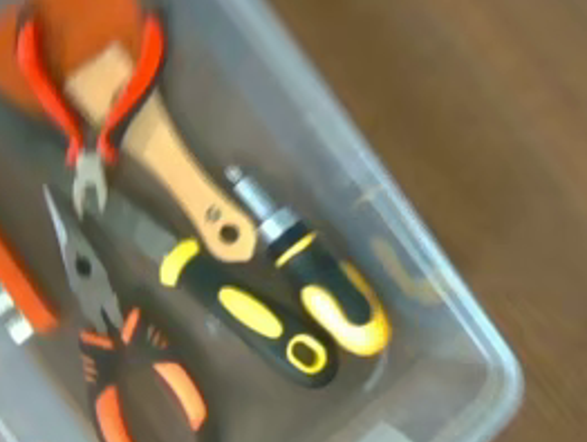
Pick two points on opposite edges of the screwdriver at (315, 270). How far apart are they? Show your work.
Actual size ≈ 12.5 cm
Endpoints: (229, 167), (381, 349)
Apparent size = √((381 - 229)² + (349 - 167)²) = 237 px
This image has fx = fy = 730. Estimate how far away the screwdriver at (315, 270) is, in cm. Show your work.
Distance from the camera = focal length × actual size / apparent size = 730 × 12.5 / 237 = 38.5 cm
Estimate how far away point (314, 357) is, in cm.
36.7
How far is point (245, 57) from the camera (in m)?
0.407
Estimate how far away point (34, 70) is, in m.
0.372
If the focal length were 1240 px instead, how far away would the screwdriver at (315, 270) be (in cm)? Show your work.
Distance from the camera = focal length × actual size / apparent size = 1240 × 12.5 / 237 = 65.4 cm
